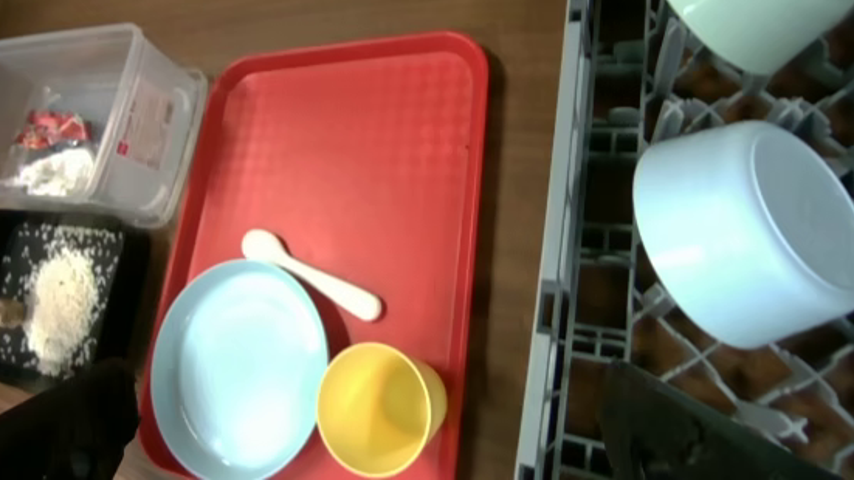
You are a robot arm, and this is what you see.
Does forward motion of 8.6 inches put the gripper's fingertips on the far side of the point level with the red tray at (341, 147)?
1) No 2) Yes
1
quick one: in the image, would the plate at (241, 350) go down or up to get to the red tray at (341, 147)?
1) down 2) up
2
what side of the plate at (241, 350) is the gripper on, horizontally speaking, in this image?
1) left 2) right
2
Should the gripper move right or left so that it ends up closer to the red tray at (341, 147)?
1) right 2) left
2
